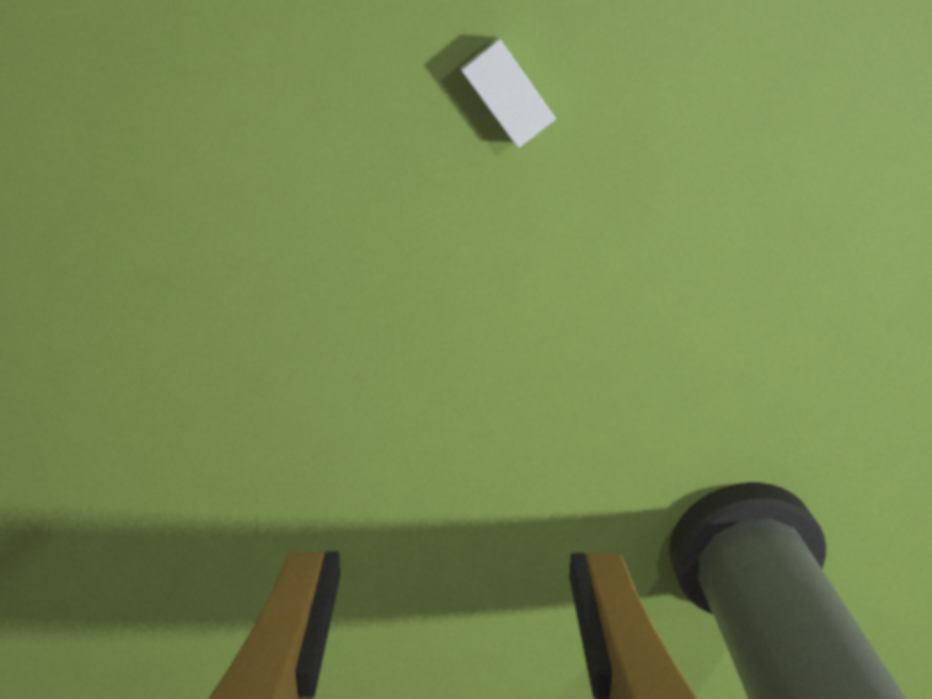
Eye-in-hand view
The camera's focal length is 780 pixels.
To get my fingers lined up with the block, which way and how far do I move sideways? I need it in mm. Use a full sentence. The lateral shift required before the jaws line up with the block is 23 millimeters right.
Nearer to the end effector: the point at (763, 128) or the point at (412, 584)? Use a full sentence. In the comparison of the point at (412, 584) and the point at (763, 128), the gripper's nearest is the point at (763, 128).
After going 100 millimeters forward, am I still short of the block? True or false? True.
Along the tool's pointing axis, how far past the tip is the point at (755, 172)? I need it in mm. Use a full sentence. The axial distance from the jaws to the point at (755, 172) is 298 millimeters.
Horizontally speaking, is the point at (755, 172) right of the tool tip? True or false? True.
